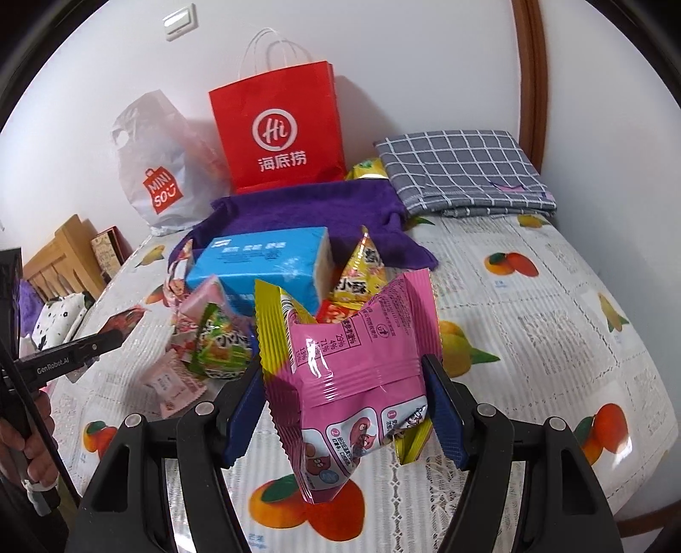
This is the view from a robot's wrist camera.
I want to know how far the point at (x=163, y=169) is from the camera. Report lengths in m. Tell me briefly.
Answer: The point at (x=163, y=169) lies at roughly 0.389 m from the camera.
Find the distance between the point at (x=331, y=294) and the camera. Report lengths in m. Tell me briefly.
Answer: The point at (x=331, y=294) sits 0.268 m from the camera.
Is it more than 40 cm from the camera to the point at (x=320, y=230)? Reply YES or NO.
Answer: NO.
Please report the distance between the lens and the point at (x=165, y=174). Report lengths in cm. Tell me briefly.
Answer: The point at (x=165, y=174) has a depth from the camera of 40.1 cm.
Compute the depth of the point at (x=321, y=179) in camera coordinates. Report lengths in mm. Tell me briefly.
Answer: The range from the camera to the point at (x=321, y=179) is 471 mm.
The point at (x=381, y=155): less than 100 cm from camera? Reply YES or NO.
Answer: YES.
